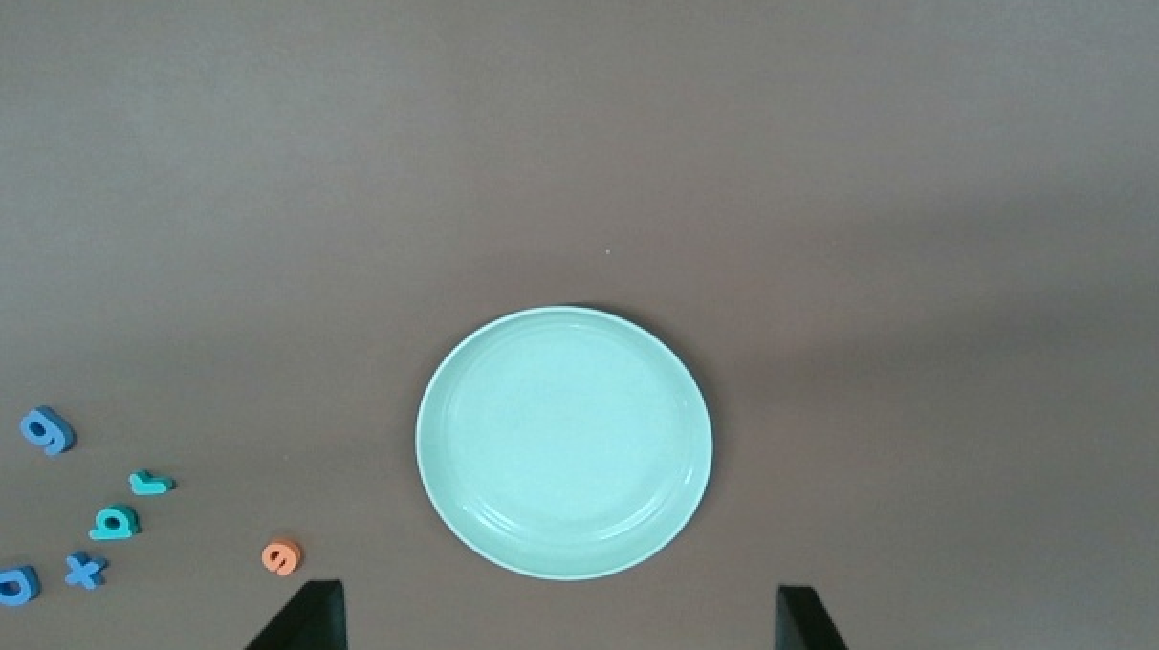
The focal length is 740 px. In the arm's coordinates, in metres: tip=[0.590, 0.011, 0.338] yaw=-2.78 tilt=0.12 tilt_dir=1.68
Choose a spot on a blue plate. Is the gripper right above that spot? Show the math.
Blue plate: pixel (567, 440)
Spot straight below the gripper: (610, 303)
Error right in the image ≈ -0.032 m
Error up in the image ≈ -0.097 m
Image right, in the arm's axes = (cos(yaw), sin(yaw)) = (cos(-2.78), sin(-2.78)) = (-0.935, -0.354)
Image up, in the arm's axes = (-sin(yaw), cos(yaw)) = (0.354, -0.935)
Move = error right · image right + error up · image up = -0.032 · (-0.935, -0.354) + (-0.097) · (0.354, -0.935) = (-0.004, 0.102) m
New position = tip + move = (0.590, 0.011) + (-0.004, 0.102) = (0.586, 0.113) m
Distance to move = √((-0.004)² + 0.102²) = 0.102 m
Lined up (within 0.02 m)? 0.102 ≥ 0.02, so no
